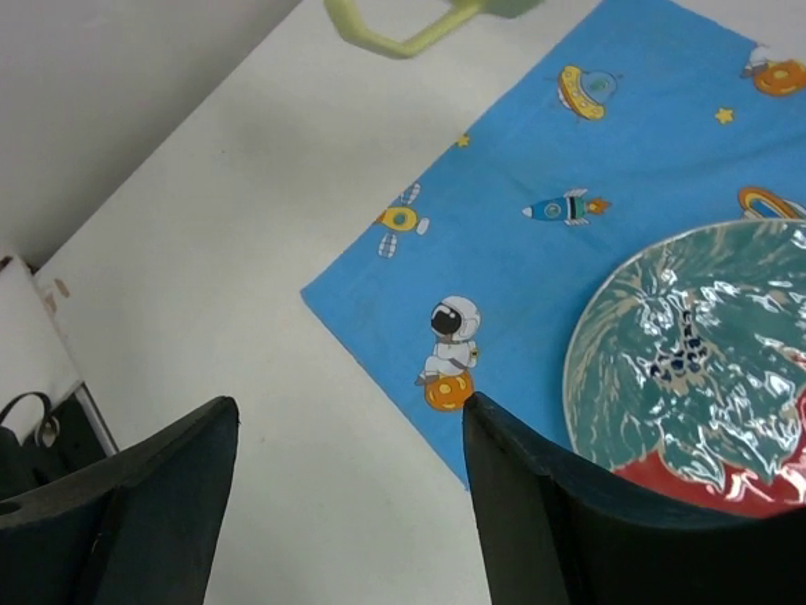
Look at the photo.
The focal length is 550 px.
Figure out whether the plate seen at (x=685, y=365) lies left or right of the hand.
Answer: right
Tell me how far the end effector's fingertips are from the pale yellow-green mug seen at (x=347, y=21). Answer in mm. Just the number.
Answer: 150
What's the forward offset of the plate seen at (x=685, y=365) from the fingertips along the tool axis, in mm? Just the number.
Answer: 115
